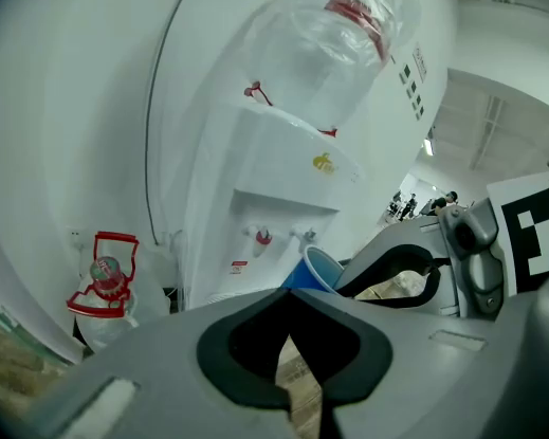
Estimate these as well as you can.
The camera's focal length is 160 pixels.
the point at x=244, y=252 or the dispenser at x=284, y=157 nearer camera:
The dispenser at x=284, y=157.
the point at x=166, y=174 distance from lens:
0.37 metres.
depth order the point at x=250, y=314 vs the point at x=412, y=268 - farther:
The point at x=412, y=268.
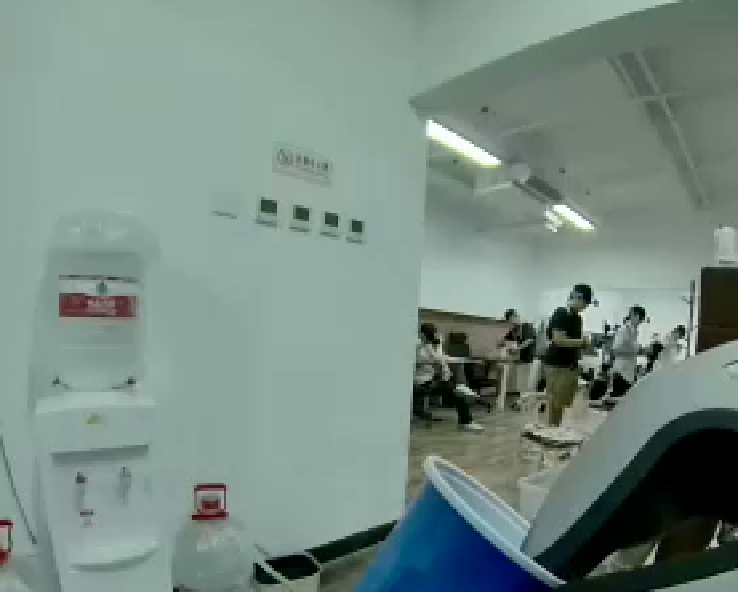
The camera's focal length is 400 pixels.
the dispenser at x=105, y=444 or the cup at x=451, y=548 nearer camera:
The cup.
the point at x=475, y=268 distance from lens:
5.59 metres.
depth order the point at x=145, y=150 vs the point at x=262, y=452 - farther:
The point at x=262, y=452.
